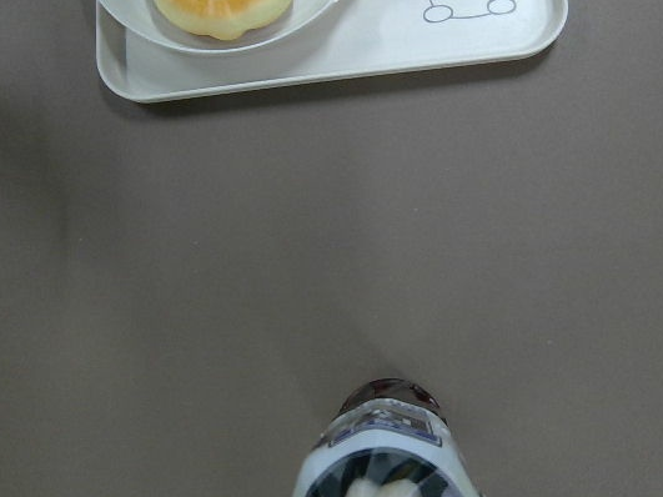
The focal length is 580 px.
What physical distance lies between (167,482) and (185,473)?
0.012 metres

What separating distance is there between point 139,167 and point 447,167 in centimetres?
20.0

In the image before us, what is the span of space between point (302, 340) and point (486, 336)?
0.110 metres

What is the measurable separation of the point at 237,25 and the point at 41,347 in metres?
0.238

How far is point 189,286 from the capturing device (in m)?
0.367

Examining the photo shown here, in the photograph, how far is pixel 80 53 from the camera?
15.77 inches

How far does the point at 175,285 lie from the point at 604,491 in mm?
280

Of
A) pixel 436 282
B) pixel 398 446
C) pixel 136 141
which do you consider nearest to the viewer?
pixel 398 446

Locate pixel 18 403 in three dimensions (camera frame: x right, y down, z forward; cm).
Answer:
(-19.6, 9.7, 37.0)

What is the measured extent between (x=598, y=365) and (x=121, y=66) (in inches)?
14.04

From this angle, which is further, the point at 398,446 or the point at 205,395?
the point at 205,395

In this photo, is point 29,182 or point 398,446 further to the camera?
point 29,182

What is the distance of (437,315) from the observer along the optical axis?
1.135 ft

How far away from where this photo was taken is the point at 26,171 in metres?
0.392

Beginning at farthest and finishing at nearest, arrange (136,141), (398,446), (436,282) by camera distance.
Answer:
(136,141)
(436,282)
(398,446)

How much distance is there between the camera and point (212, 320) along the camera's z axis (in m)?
0.362

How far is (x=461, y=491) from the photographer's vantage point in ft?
0.561

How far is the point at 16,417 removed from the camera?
36.9 cm

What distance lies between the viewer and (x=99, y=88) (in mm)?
395

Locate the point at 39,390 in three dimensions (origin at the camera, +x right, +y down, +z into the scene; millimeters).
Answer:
(-183, 89, 370)

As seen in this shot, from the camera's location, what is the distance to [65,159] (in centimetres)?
39.0

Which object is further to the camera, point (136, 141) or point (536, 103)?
point (136, 141)

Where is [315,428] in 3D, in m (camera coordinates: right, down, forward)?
(-0.010, 0.107, 0.345)
